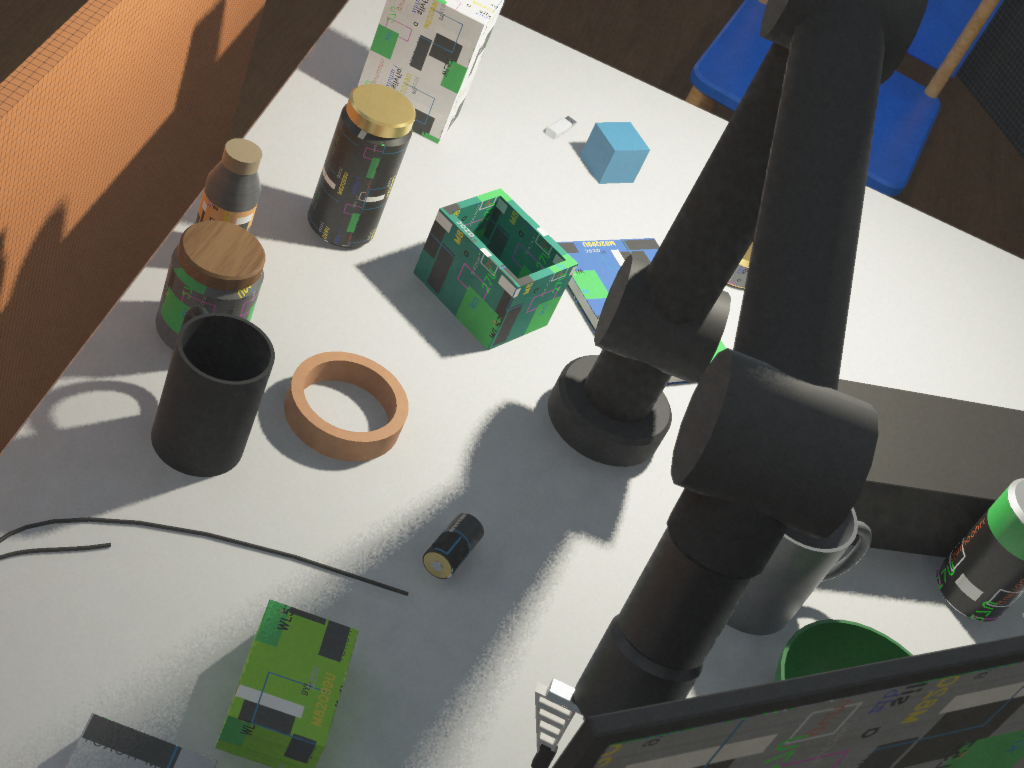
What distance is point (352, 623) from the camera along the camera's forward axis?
1.104 metres

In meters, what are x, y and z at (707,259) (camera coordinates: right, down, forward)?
(0.147, -0.094, 1.167)

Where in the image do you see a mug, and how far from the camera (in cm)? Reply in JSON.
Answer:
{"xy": [206, 405], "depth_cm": 109.4}

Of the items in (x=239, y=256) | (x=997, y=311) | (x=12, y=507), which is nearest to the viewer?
(x=12, y=507)

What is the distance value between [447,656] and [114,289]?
79.8 centimetres

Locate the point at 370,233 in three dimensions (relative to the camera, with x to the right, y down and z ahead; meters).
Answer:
(-0.126, -0.134, 1.378)

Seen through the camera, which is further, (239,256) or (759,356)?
(239,256)

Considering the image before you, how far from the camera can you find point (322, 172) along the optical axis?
4.423ft

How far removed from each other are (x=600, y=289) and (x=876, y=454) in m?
0.303

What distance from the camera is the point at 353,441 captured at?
1.192 meters

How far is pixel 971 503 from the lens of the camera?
51.80 inches

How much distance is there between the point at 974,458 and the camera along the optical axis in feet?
4.417

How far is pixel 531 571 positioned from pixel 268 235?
39.2cm

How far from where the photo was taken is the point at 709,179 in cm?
113.5

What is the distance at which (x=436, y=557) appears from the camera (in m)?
1.147

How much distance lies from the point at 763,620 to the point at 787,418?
44.5 centimetres

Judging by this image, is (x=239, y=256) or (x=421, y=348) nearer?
(x=239, y=256)

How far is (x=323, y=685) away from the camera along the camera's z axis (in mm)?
1011
